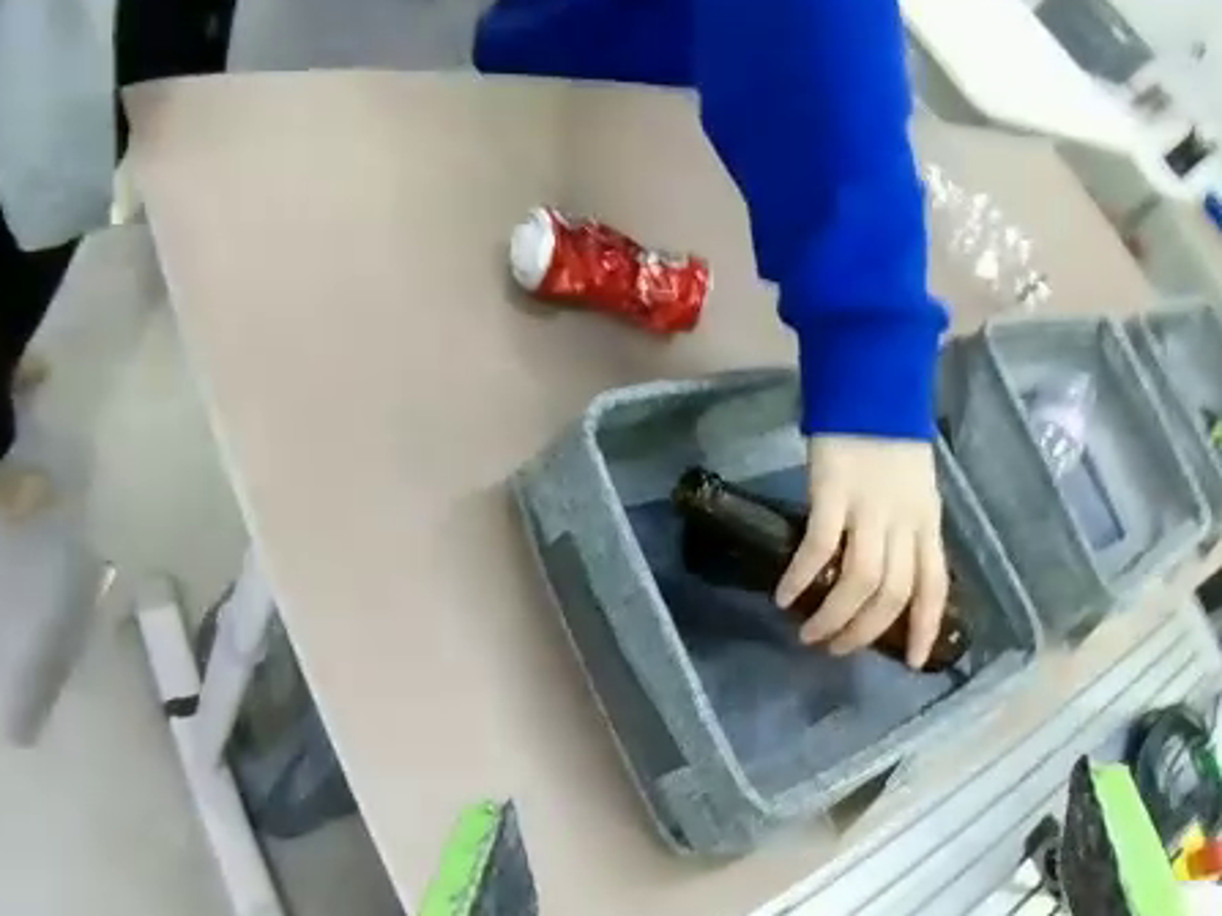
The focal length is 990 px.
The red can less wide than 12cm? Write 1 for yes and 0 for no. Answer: 1
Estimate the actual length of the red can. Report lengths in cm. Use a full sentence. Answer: The real-world length of the red can comes to approximately 13.2cm.
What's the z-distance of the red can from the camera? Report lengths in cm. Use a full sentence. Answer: The red can appears at a camera distance of 60.2cm.
